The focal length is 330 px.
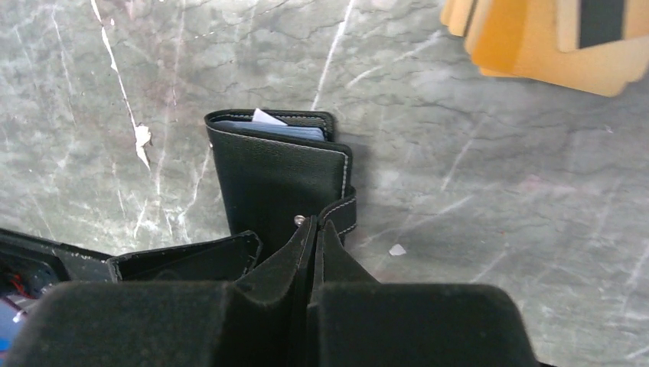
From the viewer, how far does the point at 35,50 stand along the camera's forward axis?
0.202 meters

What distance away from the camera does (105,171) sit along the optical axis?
0.241 meters

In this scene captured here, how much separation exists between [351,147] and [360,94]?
29 millimetres

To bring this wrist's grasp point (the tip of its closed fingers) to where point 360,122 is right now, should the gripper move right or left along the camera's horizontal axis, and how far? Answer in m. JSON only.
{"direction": "right", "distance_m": 0.021}

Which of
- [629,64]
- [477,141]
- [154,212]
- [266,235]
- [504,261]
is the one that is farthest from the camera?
[154,212]

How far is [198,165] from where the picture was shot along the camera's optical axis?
0.212 m

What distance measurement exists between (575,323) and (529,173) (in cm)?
10.5

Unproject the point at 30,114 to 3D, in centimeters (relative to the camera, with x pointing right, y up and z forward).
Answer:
(-21.2, 4.8, 23.3)

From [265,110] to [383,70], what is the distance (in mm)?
65

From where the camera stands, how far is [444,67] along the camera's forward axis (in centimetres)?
14.2

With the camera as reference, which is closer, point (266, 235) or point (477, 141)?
point (477, 141)

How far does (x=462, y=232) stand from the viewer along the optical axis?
0.594 feet

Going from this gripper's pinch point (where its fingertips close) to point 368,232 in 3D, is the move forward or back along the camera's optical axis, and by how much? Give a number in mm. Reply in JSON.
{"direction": "forward", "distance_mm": 51}

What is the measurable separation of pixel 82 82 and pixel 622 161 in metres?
0.291

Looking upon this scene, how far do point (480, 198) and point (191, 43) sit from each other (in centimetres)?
16.7

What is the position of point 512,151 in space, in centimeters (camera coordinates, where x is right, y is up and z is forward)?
(8.4, 1.4, 15.2)

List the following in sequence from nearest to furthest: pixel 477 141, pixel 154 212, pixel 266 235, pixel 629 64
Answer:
pixel 629 64 < pixel 477 141 < pixel 266 235 < pixel 154 212

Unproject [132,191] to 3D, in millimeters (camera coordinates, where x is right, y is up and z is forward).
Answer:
(-146, -7, 244)

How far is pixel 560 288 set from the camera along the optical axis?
0.181 m

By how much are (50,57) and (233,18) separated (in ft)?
0.436

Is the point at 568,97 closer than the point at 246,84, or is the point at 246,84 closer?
the point at 568,97

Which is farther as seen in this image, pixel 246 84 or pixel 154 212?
pixel 154 212

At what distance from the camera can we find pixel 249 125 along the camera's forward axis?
179 millimetres

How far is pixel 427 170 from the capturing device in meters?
0.169

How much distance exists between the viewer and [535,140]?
0.480 ft

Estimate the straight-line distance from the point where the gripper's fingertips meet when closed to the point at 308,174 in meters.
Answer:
0.031

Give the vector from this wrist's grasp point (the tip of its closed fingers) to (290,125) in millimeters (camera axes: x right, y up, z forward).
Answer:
(-15, 48, 24)
